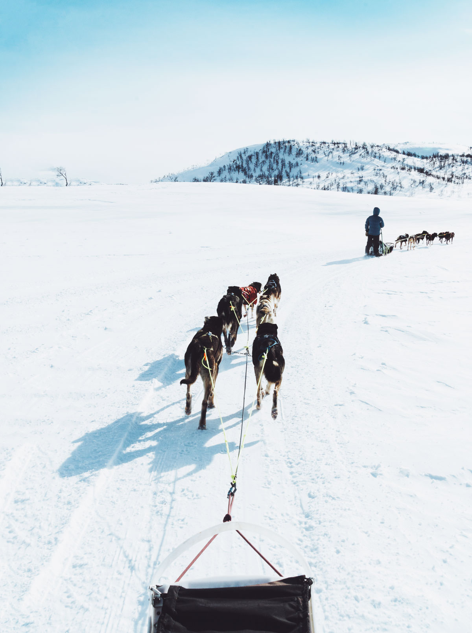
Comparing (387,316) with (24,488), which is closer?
(24,488)

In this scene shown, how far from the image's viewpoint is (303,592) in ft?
5.38

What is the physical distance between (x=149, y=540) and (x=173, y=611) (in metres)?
1.09

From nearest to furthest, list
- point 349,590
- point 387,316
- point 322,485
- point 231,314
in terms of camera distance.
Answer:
1. point 349,590
2. point 322,485
3. point 231,314
4. point 387,316

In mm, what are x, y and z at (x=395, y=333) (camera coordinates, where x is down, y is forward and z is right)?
(299, 6383, 2888)

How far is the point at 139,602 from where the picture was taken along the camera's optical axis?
217cm

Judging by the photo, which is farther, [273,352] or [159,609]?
[273,352]

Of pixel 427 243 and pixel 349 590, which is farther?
pixel 427 243

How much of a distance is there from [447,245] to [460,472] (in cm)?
1836

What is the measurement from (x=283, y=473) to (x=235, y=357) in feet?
9.06

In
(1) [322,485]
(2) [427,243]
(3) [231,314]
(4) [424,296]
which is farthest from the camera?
(2) [427,243]

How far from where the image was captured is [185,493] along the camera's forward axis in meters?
2.98

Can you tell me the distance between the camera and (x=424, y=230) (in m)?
21.5

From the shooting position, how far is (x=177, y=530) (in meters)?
2.63

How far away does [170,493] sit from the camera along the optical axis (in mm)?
2990

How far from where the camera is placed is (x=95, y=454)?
3492mm

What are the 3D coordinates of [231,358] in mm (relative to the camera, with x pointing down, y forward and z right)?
(689, 5770, -68)

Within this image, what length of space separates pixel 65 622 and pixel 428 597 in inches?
84.9

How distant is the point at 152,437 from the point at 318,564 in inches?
80.5

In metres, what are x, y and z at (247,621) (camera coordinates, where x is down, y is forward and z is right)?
(1.33, 1.53, 0.05)

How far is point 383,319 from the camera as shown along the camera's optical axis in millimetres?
7066

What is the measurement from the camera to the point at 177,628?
5.03ft

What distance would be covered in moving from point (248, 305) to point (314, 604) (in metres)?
5.39
